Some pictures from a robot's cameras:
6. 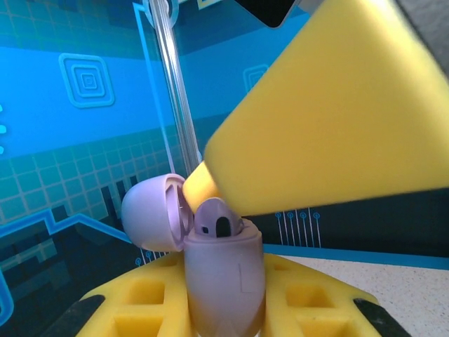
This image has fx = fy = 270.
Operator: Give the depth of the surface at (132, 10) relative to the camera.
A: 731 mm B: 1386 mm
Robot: A: 731 mm
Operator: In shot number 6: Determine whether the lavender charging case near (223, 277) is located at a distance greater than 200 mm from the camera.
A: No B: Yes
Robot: A: No
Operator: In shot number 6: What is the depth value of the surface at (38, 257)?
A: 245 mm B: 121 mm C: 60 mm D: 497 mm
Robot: D: 497 mm
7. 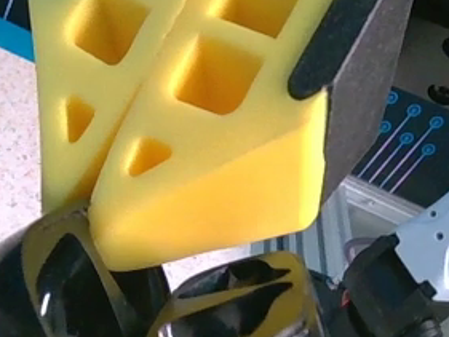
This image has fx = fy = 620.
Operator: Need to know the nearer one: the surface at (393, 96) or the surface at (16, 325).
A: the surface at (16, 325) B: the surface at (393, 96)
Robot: A: the surface at (16, 325)
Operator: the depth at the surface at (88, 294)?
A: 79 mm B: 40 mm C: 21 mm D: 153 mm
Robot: A: 79 mm
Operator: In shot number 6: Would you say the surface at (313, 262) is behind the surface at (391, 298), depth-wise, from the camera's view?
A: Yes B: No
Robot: A: Yes
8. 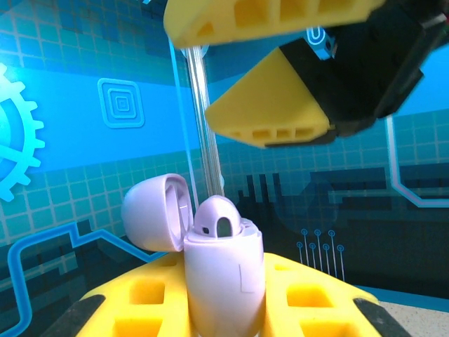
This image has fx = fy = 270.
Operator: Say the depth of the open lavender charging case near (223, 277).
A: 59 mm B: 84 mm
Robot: A: 59 mm
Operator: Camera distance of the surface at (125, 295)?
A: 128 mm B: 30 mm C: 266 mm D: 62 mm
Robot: D: 62 mm
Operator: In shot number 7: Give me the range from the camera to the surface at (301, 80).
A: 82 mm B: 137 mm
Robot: A: 82 mm
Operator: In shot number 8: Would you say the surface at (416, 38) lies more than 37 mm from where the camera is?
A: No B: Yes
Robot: B: Yes
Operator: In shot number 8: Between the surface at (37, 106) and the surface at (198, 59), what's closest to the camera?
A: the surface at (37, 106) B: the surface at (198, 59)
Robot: A: the surface at (37, 106)
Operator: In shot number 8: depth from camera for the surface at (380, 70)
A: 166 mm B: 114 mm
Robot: B: 114 mm
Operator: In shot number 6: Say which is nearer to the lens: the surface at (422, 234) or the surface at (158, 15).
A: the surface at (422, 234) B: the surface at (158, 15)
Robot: A: the surface at (422, 234)
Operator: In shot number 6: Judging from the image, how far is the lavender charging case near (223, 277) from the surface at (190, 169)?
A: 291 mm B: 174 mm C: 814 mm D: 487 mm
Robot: C: 814 mm
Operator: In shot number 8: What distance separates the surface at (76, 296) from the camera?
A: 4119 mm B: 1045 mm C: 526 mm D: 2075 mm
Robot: C: 526 mm
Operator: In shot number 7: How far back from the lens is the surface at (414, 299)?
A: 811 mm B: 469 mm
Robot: B: 469 mm
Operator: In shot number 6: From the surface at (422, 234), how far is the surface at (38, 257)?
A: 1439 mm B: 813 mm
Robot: B: 813 mm
